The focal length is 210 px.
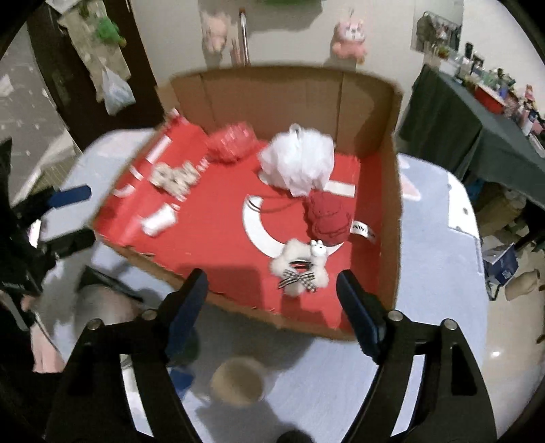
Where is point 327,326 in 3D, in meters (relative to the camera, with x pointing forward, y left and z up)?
(0.178, -0.055, -0.104)

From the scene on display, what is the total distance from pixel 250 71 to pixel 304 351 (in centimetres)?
34.8

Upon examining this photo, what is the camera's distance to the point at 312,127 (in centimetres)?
29.1

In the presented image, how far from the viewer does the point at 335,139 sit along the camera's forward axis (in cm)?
29.3

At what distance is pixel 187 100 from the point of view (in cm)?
31.1

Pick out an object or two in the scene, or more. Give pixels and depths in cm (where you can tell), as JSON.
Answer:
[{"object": "jar", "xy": [238, 382], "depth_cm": 10.6}, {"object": "dark green table", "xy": [453, 130]}, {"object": "small white rolled cloth", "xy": [158, 220], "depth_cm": 25.0}, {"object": "checked bow", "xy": [306, 277], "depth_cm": 19.8}, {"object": "shallow cardboard box", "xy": [392, 211], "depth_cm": 18.0}, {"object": "red plush", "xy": [329, 216], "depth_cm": 21.7}]

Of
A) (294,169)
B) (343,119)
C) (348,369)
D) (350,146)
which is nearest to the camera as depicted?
(348,369)

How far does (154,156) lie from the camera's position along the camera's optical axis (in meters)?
0.306

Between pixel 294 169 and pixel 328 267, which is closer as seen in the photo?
pixel 328 267

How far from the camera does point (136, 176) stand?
28.4 centimetres

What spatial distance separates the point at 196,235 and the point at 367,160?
0.271m

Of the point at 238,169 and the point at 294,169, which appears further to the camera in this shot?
the point at 238,169

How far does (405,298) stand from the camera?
0.615 ft

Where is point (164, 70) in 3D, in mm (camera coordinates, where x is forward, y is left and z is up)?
(1172, 822, 1131)

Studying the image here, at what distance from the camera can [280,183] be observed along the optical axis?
26.1cm

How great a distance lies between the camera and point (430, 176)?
0.908ft

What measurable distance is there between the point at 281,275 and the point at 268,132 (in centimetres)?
23.1

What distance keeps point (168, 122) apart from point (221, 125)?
97 mm
